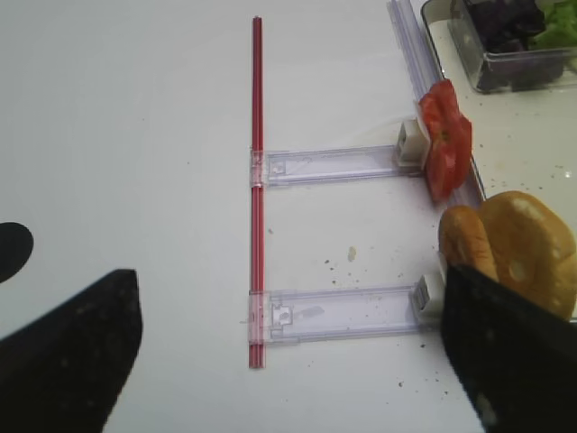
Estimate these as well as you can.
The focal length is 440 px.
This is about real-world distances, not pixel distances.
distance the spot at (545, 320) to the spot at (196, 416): 27.1 cm
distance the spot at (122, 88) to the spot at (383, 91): 27.9 cm
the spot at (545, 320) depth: 8.6 cm
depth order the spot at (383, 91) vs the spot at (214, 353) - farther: the spot at (383, 91)
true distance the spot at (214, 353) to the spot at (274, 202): 13.3 cm
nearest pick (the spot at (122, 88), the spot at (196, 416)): the spot at (196, 416)
